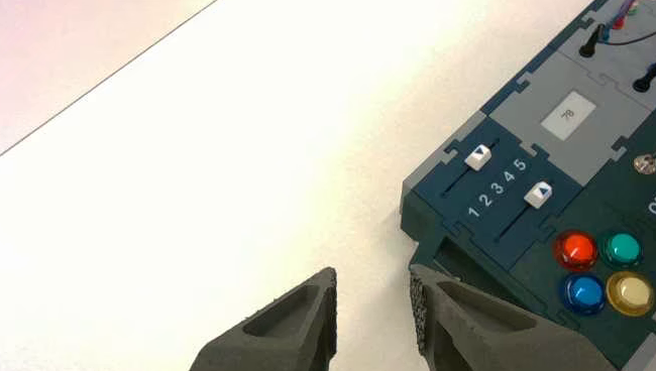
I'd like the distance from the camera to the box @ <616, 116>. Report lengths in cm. 36.7cm from the camera.
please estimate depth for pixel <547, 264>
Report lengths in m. About 0.324m.
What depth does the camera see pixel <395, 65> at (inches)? Somewhere near 20.5in.
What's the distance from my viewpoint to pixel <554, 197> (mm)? It's roughly 344mm from the lens.
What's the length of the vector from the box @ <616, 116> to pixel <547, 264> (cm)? Just about 15.1cm.
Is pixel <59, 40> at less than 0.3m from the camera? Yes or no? no
